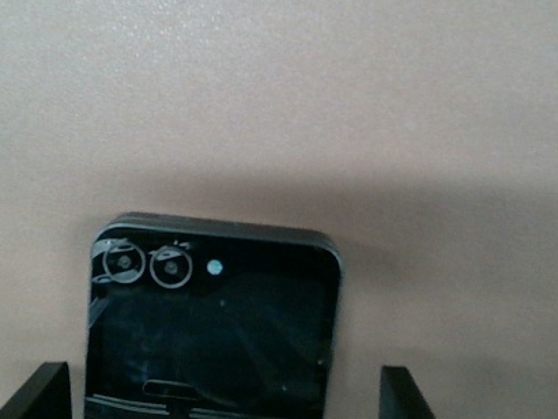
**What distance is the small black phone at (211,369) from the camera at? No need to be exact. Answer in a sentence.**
The z-distance from the camera to the small black phone at (211,369) is 0.15 metres.

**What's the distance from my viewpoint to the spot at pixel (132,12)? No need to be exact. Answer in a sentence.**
The z-distance from the camera to the spot at pixel (132,12) is 0.15 metres.

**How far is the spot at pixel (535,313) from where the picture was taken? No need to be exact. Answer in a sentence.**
The z-distance from the camera to the spot at pixel (535,313) is 0.17 metres.

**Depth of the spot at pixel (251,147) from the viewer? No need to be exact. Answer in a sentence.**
The range from the camera to the spot at pixel (251,147) is 0.16 metres.

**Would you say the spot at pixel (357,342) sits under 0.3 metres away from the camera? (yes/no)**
yes

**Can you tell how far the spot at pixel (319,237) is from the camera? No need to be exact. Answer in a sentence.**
The spot at pixel (319,237) sits 0.16 metres from the camera.

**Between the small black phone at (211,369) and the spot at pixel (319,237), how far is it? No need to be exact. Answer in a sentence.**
The straight-line distance between the spot at pixel (319,237) and the small black phone at (211,369) is 0.05 metres.

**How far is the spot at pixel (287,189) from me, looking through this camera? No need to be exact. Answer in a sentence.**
The estimated depth of the spot at pixel (287,189) from the camera is 0.16 metres.

